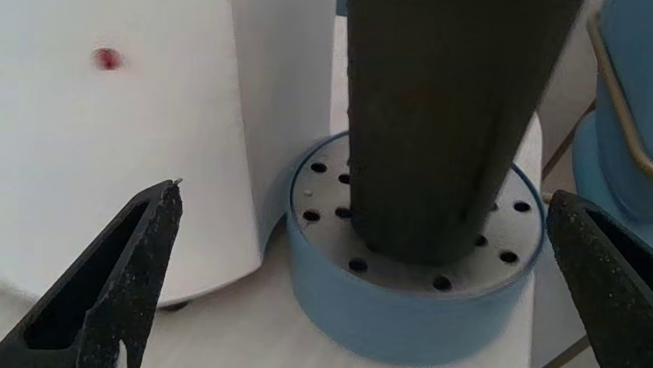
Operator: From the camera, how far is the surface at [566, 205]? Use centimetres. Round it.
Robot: 12 centimeters
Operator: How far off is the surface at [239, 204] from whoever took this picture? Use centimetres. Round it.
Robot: 24 centimeters
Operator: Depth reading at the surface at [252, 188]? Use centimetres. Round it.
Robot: 24 centimeters
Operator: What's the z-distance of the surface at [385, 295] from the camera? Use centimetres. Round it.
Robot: 22 centimeters
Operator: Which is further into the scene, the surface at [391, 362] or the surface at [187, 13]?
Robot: the surface at [391, 362]
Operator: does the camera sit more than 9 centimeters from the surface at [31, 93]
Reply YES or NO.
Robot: YES
